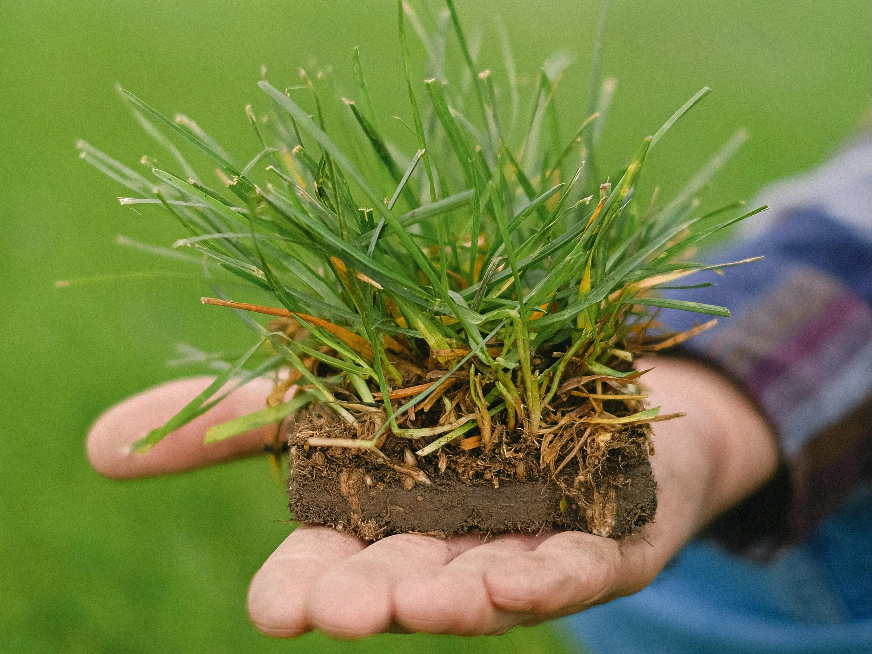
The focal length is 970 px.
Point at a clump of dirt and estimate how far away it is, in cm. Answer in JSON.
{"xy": [474, 480], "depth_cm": 22.4}
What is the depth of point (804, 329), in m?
0.33
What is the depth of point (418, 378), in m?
0.23
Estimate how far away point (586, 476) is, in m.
0.22
